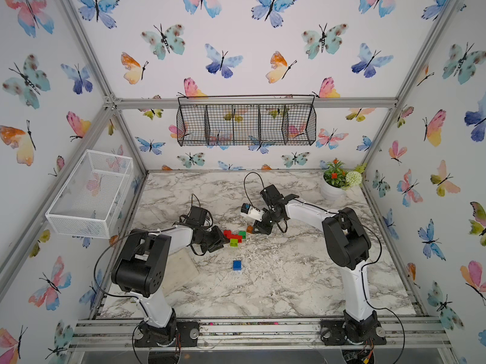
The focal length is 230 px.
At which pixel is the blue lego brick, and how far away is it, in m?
(237, 264), 0.891 m
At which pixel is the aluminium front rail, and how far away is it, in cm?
(85, 335), 76.4 cm
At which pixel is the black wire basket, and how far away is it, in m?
(216, 119), 0.992 m
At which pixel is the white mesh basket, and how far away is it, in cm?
(94, 194), 88.5 cm
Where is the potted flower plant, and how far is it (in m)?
(335, 181), 1.007 m
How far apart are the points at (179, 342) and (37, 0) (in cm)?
109.2
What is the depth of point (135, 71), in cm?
87.7
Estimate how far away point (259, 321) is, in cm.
78.2
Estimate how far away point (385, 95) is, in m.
0.953
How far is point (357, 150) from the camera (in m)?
1.175
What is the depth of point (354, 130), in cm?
107.0
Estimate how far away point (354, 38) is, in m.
0.792
